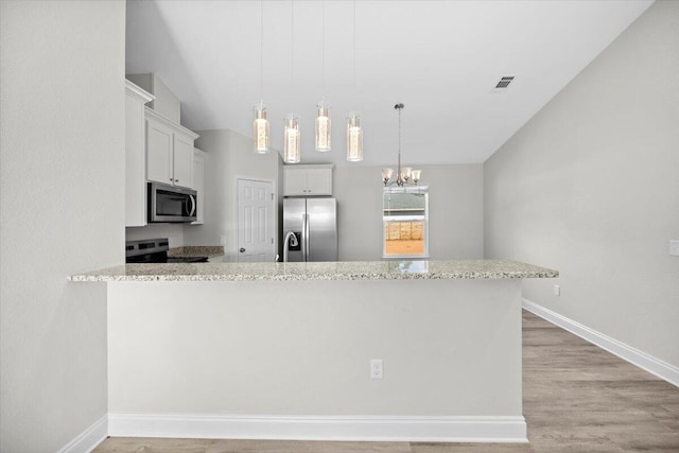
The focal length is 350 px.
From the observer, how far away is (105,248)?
6.43ft

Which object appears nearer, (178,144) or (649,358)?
(649,358)

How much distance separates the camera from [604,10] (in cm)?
286

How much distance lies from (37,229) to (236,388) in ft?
4.06

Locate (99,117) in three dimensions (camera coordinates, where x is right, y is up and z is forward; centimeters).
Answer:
(-129, 59, 190)

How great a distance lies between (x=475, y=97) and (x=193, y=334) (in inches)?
148

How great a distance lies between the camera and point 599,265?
337 cm

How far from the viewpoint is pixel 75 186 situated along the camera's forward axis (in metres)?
1.74

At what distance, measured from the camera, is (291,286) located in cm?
197

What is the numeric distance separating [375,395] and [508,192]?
13.7ft

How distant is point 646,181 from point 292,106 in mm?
3395

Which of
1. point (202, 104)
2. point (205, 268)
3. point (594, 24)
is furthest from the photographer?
point (202, 104)

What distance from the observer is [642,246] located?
288cm

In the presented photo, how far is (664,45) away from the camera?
2660 mm

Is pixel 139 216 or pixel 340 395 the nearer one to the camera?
pixel 340 395

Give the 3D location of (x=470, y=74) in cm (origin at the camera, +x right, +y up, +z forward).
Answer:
(133, 154, 360)

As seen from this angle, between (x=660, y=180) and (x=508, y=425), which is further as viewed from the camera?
(x=660, y=180)

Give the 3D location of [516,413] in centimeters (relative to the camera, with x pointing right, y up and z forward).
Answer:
(96, -101, 192)

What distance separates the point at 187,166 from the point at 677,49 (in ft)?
13.9

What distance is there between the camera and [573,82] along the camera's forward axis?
3.74 metres

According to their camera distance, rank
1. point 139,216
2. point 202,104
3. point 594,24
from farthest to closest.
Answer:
point 202,104 → point 594,24 → point 139,216

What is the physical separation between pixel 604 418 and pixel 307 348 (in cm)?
186

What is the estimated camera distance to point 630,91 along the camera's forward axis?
9.77 ft
